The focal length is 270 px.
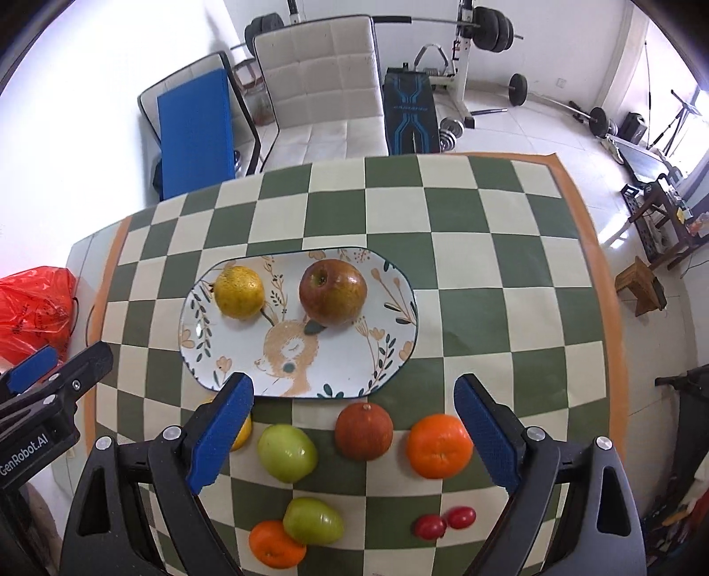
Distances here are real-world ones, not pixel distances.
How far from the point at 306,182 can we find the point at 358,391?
0.951ft

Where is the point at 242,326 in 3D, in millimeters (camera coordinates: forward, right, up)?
(296, -126, -29)

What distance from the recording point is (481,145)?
4.121 feet

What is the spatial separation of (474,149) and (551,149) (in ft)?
2.05

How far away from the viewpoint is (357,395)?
0.781 feet

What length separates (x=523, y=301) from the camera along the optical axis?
0.27 meters

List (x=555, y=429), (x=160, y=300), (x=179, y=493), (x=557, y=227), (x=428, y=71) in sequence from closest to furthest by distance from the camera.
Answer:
(x=179, y=493)
(x=555, y=429)
(x=557, y=227)
(x=160, y=300)
(x=428, y=71)

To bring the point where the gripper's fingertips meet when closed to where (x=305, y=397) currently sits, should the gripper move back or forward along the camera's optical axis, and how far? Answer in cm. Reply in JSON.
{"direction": "forward", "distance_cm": 11.3}

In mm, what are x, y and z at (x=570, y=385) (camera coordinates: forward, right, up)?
(232, 253, -98)

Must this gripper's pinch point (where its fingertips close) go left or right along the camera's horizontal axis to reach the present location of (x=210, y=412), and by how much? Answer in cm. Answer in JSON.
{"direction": "left", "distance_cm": 5.1}

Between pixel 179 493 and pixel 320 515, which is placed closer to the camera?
pixel 179 493

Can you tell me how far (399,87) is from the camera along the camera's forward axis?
1231mm

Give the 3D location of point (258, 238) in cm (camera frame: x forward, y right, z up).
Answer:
(34.2, -12.5, 8.2)

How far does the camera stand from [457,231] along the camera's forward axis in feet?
1.02

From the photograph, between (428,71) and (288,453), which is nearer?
(288,453)

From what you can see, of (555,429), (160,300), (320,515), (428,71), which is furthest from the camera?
(428,71)

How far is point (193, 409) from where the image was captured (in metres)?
0.28

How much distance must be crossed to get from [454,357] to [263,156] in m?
0.97

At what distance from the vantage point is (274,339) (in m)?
0.29

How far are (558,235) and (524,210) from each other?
0.197 feet

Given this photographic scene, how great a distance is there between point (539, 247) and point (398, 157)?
9.31 inches

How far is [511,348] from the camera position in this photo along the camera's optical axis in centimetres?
25.8

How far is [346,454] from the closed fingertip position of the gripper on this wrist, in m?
0.13

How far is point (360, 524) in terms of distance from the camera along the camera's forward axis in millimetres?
216

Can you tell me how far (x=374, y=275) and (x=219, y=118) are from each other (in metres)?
0.81

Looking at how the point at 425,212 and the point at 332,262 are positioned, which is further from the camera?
the point at 425,212

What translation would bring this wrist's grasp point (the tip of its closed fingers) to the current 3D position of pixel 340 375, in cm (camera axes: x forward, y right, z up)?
(13.3, -1.3, -3.6)
